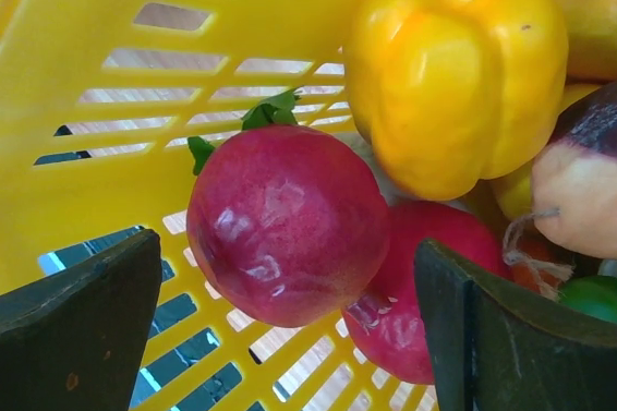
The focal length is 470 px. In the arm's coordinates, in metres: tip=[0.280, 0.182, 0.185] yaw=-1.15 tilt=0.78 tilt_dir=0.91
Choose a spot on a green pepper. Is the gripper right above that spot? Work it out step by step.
Green pepper: at (600, 295)
Spot straight below the gripper: (286, 243)
Gap right in the image ≈ 0.094 m
Gap up in the image ≈ -0.020 m
Image right, in the arm's axes = (cos(yaw), sin(yaw)) = (cos(-1.15), sin(-1.15)) = (0.408, -0.913)
Image up, in the arm's axes = (-sin(yaw), cos(yaw)) = (0.913, 0.408)
Move = gap right × image right + gap up × image up = 0.094 × (0.408, -0.913) + (-0.020) × (0.913, 0.408) = (0.020, -0.094) m
New position = tip + move = (0.280, 0.182) + (0.020, -0.094) = (0.300, 0.088) m
Distance to move = √(0.020² + (-0.094)²) = 0.096 m
Lined up (within 0.02 m)? 0.096 ≥ 0.02, so no
